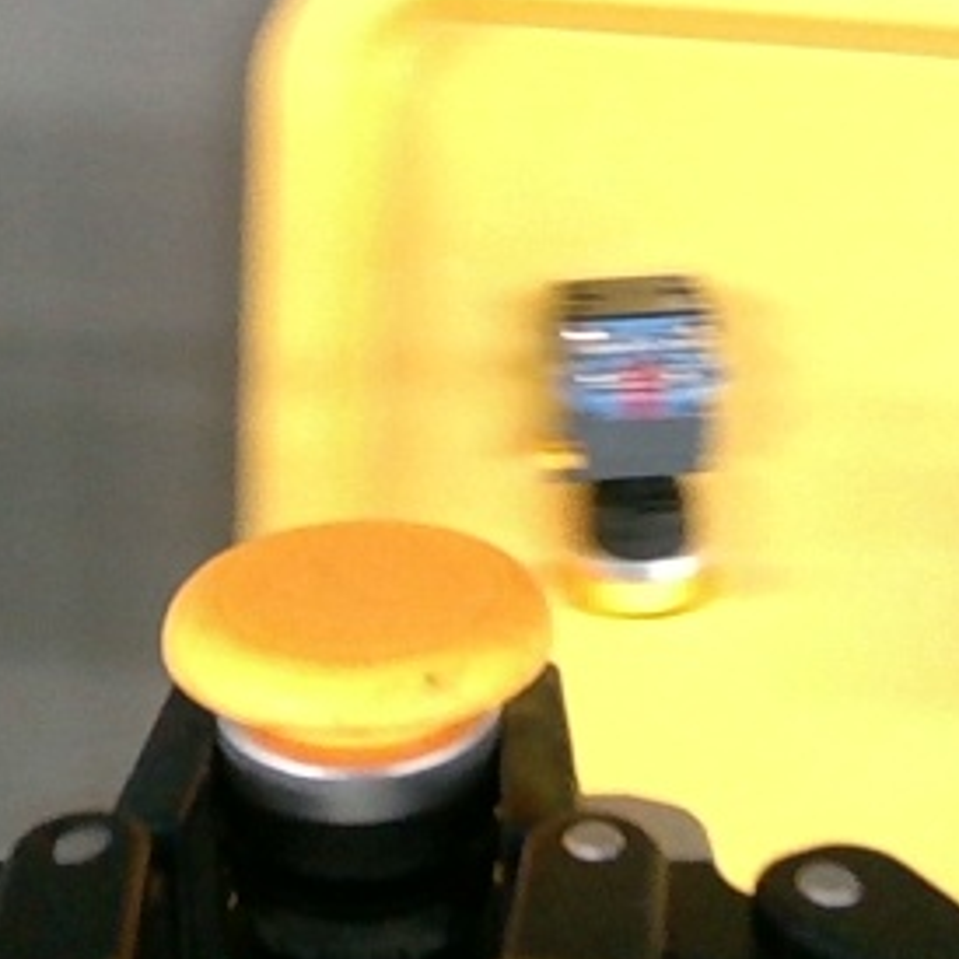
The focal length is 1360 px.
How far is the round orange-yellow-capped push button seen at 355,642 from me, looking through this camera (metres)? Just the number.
0.130
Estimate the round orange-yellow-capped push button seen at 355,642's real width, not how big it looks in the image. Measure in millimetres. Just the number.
38
